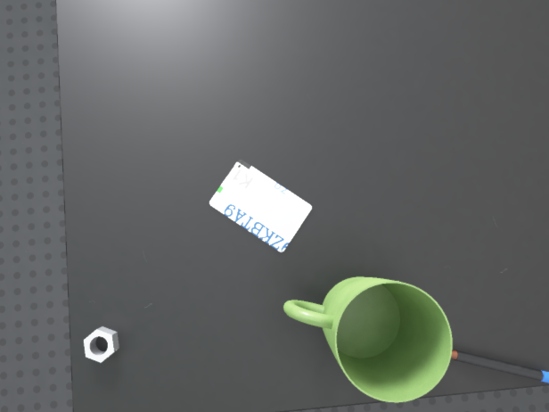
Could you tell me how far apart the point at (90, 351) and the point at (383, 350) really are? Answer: 26.8 cm
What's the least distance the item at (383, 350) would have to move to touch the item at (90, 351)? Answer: 16.1 cm
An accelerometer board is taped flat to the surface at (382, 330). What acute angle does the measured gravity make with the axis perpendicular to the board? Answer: 0°
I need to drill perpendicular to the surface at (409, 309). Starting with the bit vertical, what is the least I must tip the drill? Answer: 87°
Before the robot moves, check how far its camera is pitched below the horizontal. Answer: 84°
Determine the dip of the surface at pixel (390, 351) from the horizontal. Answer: 85°
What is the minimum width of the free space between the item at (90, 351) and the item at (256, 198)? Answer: 14.8 cm
